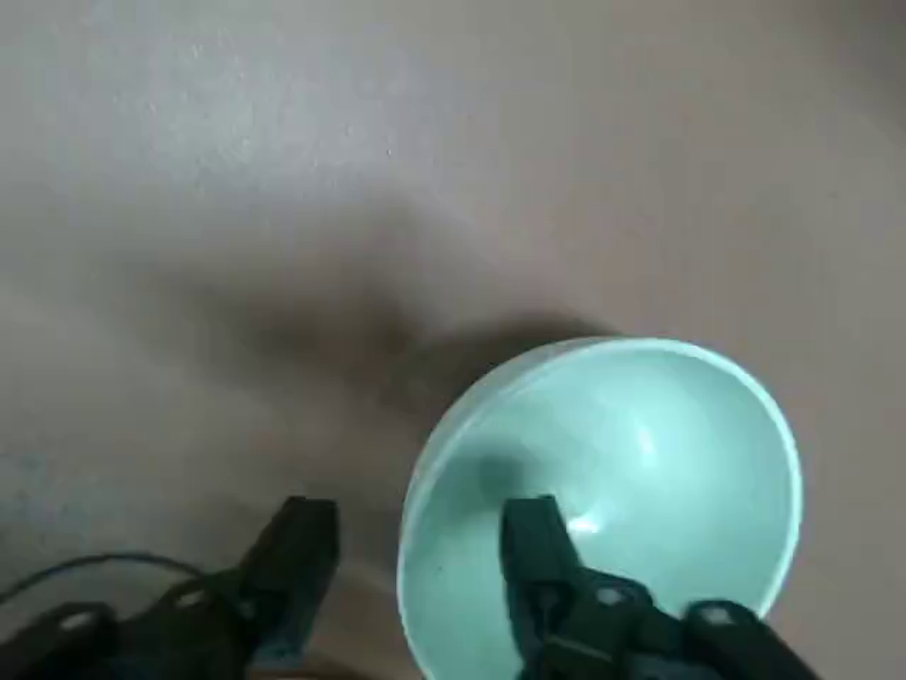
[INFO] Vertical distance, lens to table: 17 centimetres
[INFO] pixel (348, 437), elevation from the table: 0 centimetres
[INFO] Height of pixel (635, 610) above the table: 10 centimetres
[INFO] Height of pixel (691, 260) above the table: 0 centimetres
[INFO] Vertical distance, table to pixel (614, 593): 9 centimetres
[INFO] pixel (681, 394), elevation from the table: 3 centimetres
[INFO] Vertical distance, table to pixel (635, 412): 2 centimetres
